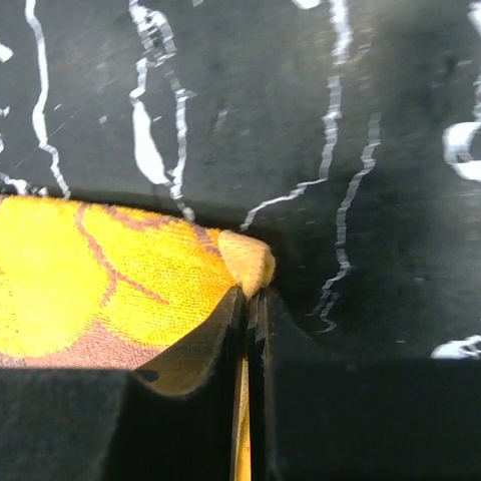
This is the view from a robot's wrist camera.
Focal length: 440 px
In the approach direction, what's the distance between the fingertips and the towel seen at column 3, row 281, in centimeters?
Roughly 2.5 cm ahead of the tips.

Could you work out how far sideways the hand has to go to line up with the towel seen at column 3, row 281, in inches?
Roughly 4.2 in left for the towel seen at column 3, row 281.

